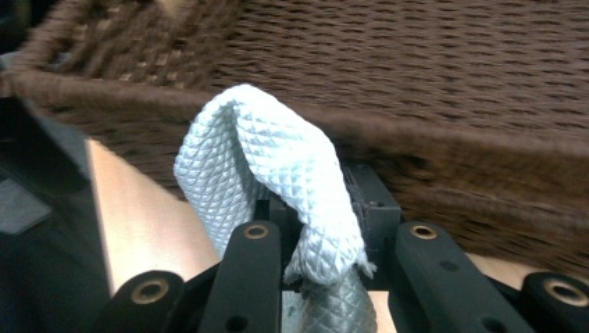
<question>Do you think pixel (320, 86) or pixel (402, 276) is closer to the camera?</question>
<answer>pixel (402, 276)</answer>
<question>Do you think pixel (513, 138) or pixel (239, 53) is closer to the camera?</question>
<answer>pixel (513, 138)</answer>
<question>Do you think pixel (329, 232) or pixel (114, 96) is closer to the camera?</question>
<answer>pixel (329, 232)</answer>
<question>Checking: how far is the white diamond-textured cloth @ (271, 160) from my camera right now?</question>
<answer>around 7.6 cm</answer>
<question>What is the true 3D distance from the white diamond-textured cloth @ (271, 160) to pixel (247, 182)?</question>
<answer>around 2.1 cm</answer>
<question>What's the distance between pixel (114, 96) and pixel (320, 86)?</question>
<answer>around 16.4 cm</answer>
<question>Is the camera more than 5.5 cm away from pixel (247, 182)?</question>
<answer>yes</answer>
